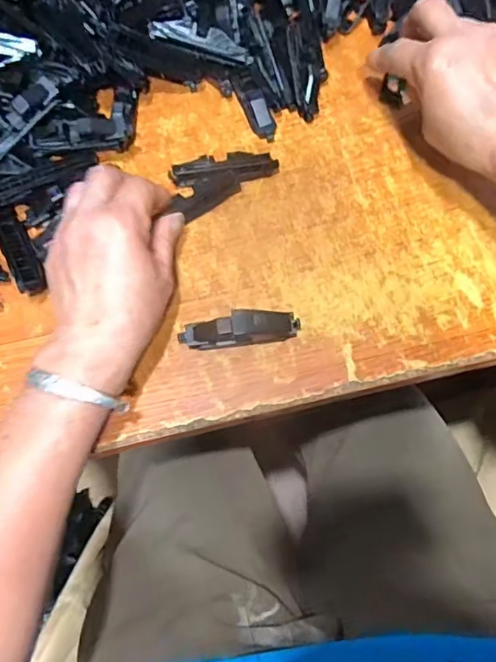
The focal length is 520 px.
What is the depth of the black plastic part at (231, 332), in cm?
35.8
